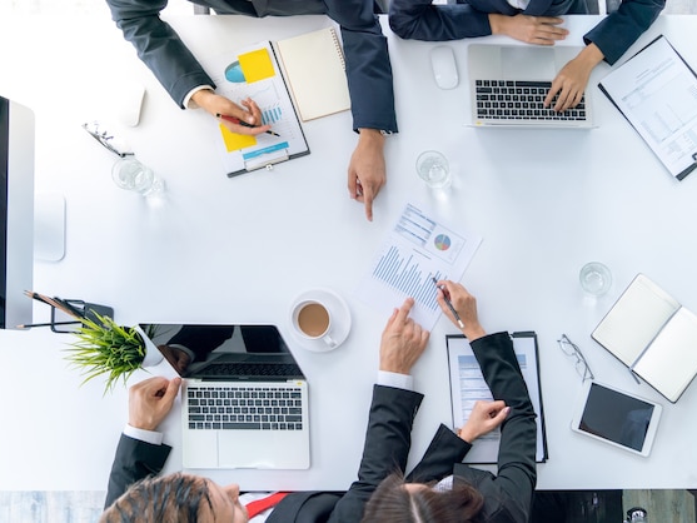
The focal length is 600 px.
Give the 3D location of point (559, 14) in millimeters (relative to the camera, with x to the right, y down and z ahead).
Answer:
(533, -623, 1497)

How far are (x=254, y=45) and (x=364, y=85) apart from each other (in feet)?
0.97

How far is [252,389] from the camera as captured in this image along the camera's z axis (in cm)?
138

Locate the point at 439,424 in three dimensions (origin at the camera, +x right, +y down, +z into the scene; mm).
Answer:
(207, 369, 1351)

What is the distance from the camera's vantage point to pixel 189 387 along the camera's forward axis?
54.9 inches

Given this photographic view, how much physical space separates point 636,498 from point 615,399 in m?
0.88

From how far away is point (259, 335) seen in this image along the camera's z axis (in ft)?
4.32

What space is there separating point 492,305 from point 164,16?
3.42ft

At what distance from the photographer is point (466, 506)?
1091 millimetres

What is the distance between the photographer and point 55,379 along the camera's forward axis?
1.42 m

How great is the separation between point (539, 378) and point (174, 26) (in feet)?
3.92

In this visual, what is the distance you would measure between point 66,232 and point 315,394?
71cm

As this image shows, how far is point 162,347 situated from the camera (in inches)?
52.2

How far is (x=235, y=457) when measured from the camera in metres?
1.38

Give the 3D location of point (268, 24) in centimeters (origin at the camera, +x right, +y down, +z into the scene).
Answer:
(-19, -57, 145)

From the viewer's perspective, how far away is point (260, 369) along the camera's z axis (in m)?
1.37

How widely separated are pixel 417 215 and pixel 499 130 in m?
0.28

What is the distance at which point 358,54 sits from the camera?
139 centimetres
